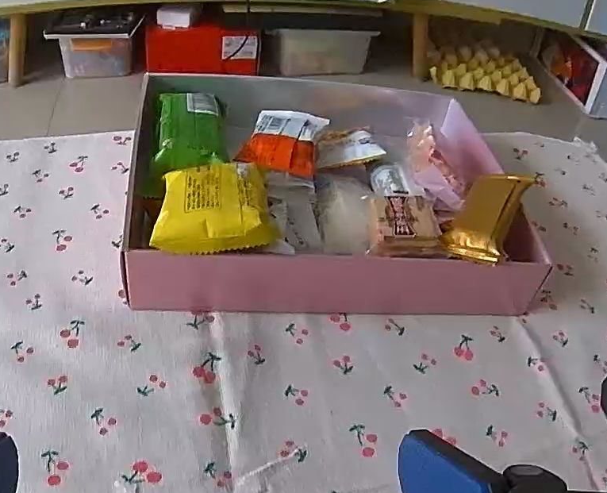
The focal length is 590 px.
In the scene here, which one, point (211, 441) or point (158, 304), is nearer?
point (211, 441)

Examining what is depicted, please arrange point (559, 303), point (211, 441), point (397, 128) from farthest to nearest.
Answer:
1. point (397, 128)
2. point (559, 303)
3. point (211, 441)

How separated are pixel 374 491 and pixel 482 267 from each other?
13.8cm

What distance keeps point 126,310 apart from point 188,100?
0.525 ft

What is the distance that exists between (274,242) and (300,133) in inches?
4.43

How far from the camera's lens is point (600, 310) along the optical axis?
1.237ft

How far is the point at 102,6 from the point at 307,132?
2.841 feet

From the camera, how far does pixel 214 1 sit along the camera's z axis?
3.418ft

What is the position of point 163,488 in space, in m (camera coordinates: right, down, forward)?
(-0.061, 0.108, 0.242)

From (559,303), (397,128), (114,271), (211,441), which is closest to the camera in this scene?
(211,441)

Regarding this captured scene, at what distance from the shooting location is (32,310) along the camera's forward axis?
0.995 ft

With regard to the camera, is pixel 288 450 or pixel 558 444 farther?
pixel 558 444

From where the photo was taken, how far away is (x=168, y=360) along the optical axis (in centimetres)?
29.3

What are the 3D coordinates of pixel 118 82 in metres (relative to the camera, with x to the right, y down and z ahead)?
(-0.366, -0.341, 1.134)

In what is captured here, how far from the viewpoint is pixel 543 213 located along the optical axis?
0.450 m

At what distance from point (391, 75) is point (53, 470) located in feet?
3.887

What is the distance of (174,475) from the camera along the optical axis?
249mm

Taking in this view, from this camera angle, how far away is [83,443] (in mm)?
251

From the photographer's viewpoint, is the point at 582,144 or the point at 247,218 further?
the point at 582,144

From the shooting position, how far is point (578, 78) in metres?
1.362

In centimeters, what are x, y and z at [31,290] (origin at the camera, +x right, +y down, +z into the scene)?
(-15.5, 2.4, 31.4)

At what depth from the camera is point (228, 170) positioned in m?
0.323

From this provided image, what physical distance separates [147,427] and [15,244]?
0.157 metres
